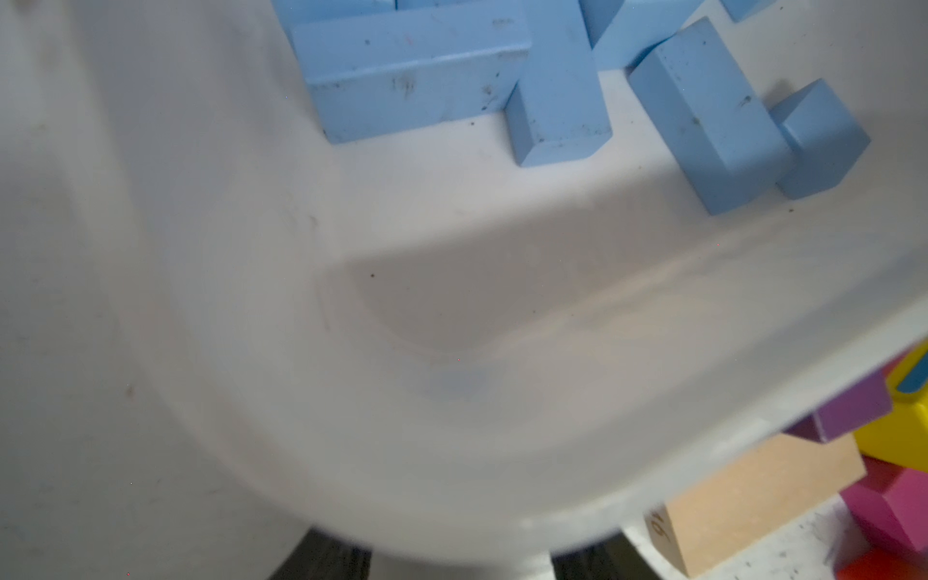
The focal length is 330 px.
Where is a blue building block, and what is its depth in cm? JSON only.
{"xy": [723, 137], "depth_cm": 11.4}
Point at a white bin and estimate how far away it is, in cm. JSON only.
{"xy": [469, 349], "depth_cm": 10.4}
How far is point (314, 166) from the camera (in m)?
0.102
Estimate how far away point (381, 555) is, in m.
0.096
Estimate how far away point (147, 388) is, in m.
0.091
